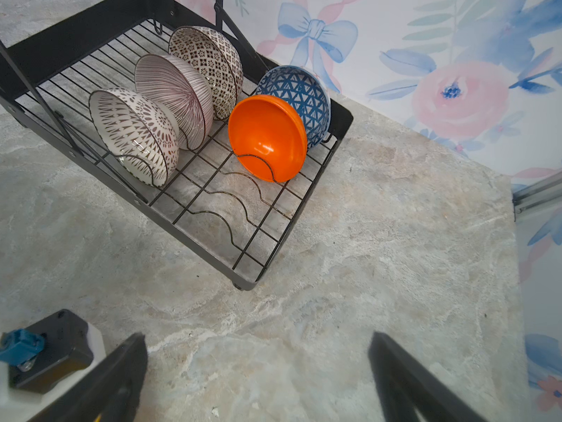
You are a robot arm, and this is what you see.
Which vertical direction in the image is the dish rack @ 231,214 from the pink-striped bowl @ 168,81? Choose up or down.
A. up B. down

B.

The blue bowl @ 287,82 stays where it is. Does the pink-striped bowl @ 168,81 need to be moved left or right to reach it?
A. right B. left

A.

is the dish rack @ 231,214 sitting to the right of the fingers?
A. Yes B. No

B.

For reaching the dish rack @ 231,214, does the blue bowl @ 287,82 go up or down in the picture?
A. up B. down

B.

